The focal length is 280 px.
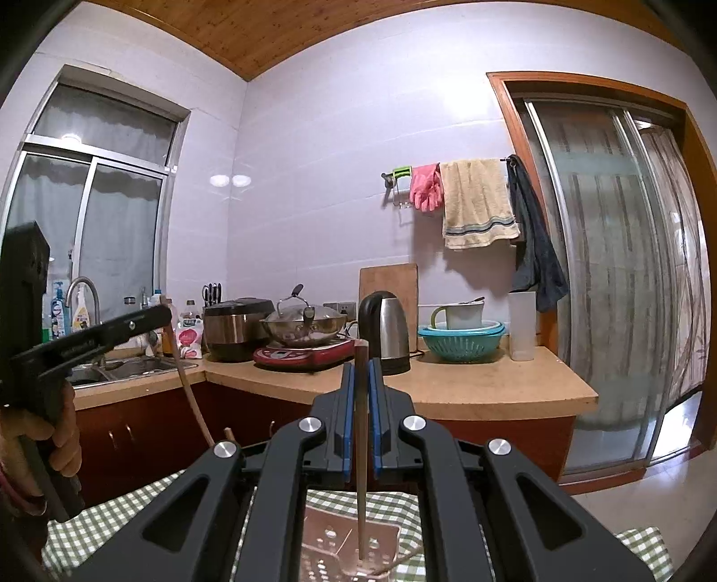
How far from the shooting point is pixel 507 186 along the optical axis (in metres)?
0.88

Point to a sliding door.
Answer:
(604, 291)

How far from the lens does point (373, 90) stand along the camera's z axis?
3.870ft

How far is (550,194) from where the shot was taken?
93.8cm

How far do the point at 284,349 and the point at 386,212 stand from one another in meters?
0.72

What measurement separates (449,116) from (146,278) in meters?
1.84

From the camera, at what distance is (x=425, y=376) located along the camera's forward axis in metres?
0.70

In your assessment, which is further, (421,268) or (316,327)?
(421,268)

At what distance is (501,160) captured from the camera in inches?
34.55

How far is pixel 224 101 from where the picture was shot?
1.47 m

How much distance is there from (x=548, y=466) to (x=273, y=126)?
209.7 centimetres

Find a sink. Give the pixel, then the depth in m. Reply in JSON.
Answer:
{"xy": [130, 366], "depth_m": 0.763}

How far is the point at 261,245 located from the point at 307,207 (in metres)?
0.36

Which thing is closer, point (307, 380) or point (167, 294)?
point (307, 380)

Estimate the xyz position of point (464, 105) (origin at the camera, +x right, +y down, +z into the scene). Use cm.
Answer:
(49.0, -92.9, 98.4)

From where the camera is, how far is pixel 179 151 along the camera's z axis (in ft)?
4.08

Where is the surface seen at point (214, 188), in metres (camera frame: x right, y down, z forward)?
(-0.958, -0.748, 1.512)

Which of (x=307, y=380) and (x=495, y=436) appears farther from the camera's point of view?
(x=307, y=380)

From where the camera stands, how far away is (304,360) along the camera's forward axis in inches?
31.87
